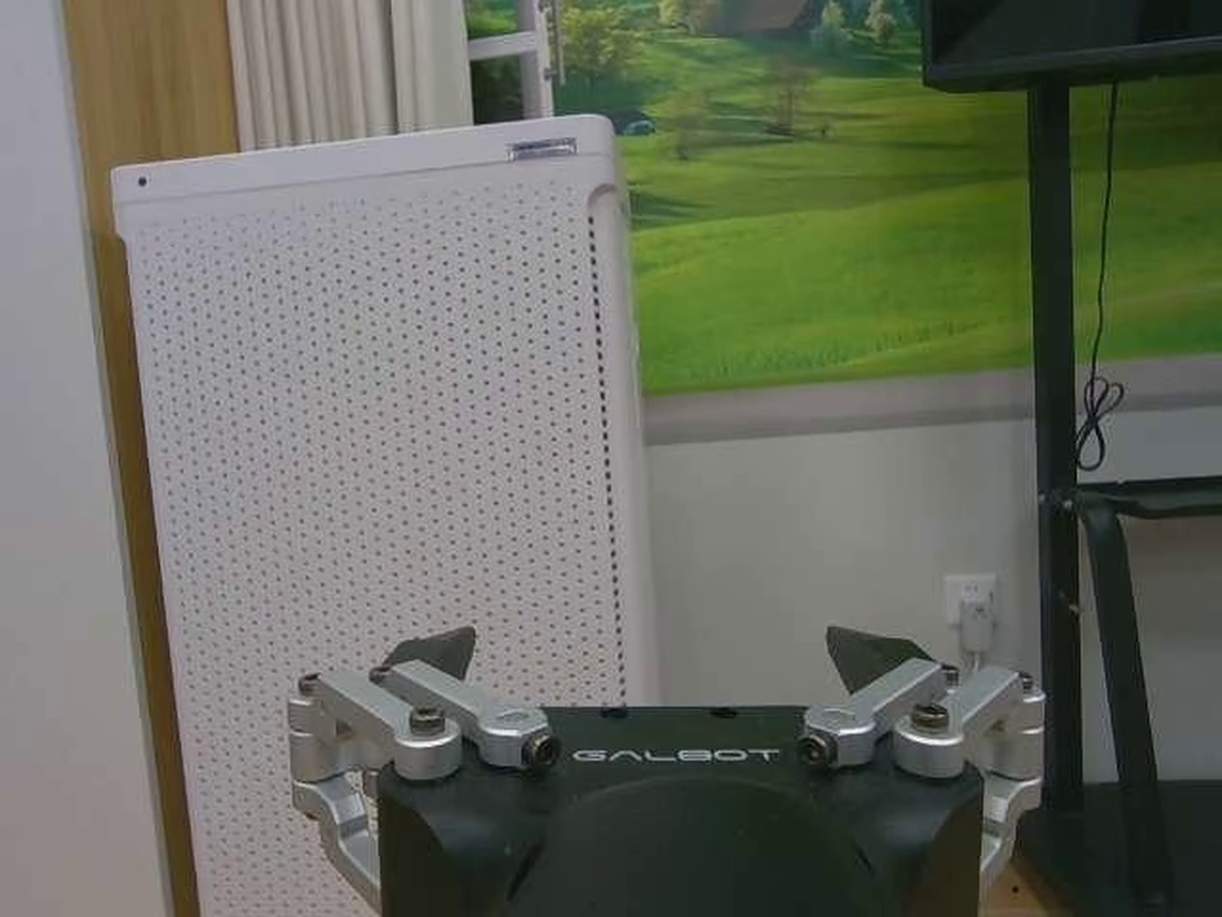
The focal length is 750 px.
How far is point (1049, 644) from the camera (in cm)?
113.8
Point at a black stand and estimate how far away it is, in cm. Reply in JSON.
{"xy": [1104, 845], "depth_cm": 107.8}
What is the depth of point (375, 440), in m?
0.823
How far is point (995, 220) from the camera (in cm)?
122.1
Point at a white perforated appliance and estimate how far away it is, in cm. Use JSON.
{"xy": [388, 339], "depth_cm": 81.2}
